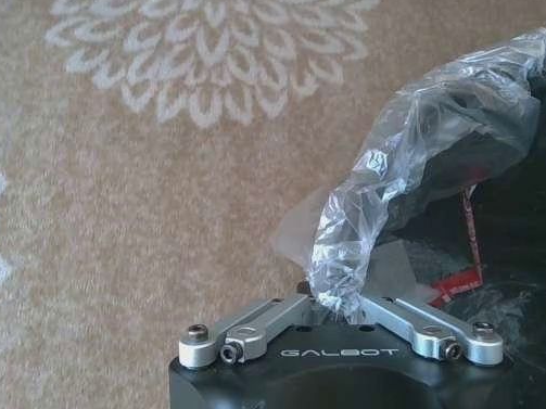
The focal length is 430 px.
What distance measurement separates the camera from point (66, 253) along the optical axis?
462mm

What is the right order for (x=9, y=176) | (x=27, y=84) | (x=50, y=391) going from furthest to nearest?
(x=27, y=84)
(x=9, y=176)
(x=50, y=391)

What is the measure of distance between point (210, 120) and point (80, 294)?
0.236m

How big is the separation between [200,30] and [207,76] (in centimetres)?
7.3

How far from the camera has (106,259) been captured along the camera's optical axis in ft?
1.514

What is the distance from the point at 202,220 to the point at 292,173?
0.117 metres

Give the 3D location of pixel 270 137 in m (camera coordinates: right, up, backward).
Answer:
(-0.002, 0.081, -0.516)

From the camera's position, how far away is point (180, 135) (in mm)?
511

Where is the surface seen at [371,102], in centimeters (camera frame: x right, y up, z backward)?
(12.7, 13.1, -53.9)

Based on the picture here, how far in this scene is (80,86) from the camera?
528 millimetres

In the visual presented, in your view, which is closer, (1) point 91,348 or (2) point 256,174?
(1) point 91,348

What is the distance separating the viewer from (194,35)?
55.9 centimetres

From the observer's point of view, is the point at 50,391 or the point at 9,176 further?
the point at 9,176

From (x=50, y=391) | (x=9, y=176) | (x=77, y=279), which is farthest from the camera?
(x=9, y=176)

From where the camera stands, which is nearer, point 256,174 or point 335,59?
point 256,174

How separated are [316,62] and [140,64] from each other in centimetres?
22.3

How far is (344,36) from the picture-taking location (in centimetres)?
57.1

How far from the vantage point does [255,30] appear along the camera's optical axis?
1.861 feet

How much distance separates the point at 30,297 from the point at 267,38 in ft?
1.342

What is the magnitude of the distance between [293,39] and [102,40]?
244 millimetres

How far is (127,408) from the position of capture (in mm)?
417

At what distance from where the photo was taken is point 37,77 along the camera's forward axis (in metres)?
0.529

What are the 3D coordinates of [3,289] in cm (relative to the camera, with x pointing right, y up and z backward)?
(-26.8, -8.4, -44.8)
